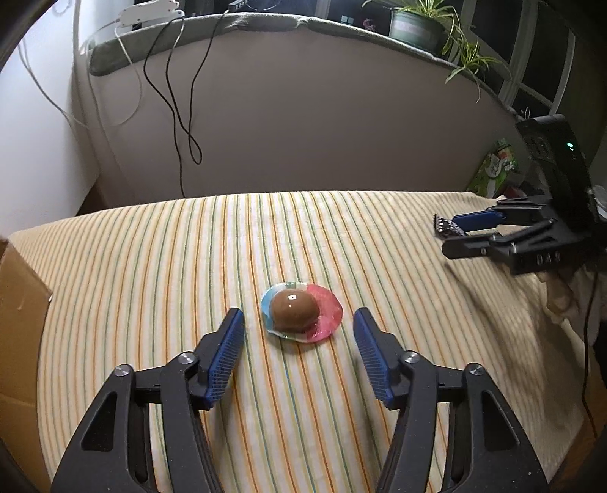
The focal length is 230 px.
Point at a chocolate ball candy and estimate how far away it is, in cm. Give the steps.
Location: (294, 308)
Endpoints: (270, 310), (319, 310)
Size in pixels = 319 - 270 = 49 px
Physical size ~ 2.8 cm
Depth = focal length * physical size / size in pixels = 230 * 2.8 / 49 = 13.1 cm
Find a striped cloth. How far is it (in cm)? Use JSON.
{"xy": [140, 281], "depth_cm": 13.2}
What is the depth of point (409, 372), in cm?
6.9
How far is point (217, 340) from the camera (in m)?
0.090
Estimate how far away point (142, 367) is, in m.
0.099
